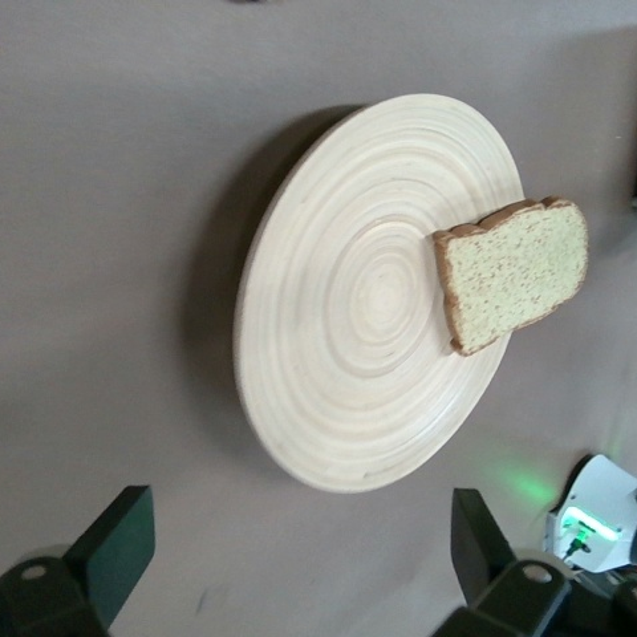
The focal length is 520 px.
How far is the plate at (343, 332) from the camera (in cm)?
37.5
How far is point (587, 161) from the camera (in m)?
0.584
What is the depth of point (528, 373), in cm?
64.5
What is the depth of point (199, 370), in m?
0.335
